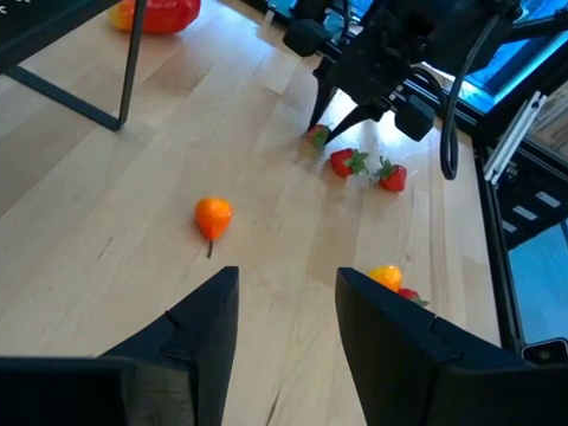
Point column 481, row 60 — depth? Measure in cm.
33.8
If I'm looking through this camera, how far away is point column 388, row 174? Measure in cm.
47.9
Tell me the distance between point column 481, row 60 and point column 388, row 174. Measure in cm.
16.7
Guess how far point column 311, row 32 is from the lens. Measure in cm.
41.6
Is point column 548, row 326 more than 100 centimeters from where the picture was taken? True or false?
true
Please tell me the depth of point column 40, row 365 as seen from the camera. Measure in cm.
3.3
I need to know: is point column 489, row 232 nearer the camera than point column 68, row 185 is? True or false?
false
